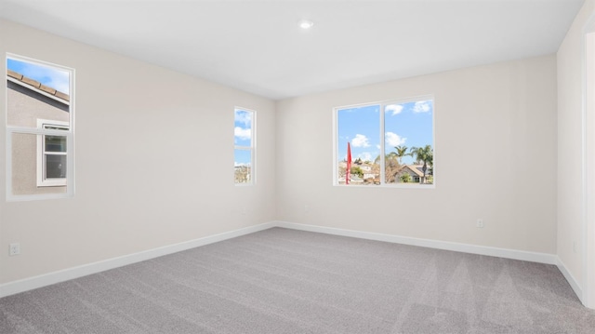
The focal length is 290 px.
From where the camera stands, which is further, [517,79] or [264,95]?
[264,95]

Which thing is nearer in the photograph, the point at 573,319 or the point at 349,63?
the point at 573,319

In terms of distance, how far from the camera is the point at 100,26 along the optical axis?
9.68 feet

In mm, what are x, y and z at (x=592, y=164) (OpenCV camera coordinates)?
(2505, -24, 2488)

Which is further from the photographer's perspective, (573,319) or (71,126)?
(71,126)

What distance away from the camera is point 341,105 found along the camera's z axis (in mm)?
5336

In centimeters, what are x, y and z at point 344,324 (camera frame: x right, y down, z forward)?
(36, 121, 226)

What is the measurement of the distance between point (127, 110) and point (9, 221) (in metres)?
1.67

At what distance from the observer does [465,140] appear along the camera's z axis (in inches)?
165

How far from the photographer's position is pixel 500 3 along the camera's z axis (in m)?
2.56

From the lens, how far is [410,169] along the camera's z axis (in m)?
4.72

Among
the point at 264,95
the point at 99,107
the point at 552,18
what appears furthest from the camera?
the point at 264,95

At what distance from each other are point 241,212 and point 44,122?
10.1 ft

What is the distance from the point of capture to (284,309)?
98.8 inches

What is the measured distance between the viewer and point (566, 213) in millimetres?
3176

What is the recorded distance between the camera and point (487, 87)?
4.03 metres

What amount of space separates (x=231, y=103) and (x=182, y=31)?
2157 mm

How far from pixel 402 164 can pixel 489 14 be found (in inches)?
97.5

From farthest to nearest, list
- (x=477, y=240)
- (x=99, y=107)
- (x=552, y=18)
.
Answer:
(x=477, y=240), (x=99, y=107), (x=552, y=18)

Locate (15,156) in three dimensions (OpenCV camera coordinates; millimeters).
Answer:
(-2787, -101, 2896)

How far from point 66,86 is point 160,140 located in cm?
119

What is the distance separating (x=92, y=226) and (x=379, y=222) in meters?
4.05

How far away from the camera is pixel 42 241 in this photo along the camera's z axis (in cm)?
300
